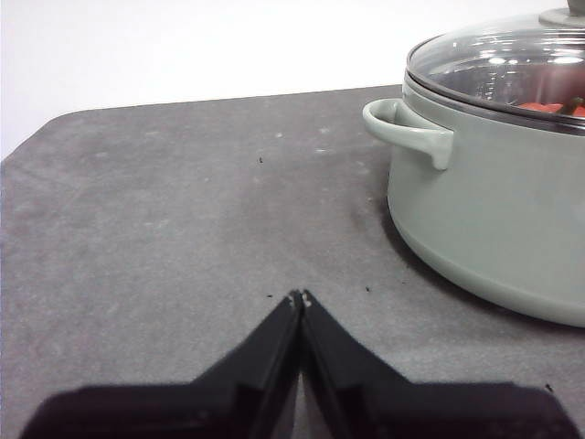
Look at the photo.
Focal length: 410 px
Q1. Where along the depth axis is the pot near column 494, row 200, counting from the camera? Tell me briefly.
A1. The pot near column 494, row 200 sits about 9.4 in away.

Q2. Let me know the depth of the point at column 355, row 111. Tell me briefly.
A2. 25.6 in, roughly.

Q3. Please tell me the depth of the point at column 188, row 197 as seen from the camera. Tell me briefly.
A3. Roughly 17.6 in from the viewpoint.

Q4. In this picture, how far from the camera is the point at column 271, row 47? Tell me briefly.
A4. I'd estimate 28.2 in.

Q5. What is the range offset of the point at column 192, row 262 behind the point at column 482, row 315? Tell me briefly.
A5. Roughly 2.7 in farther from the camera.

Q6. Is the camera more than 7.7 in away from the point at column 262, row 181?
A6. yes

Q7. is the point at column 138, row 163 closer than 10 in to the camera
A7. no

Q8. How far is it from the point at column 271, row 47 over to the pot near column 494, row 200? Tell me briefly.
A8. Roughly 22.9 in in a straight line.

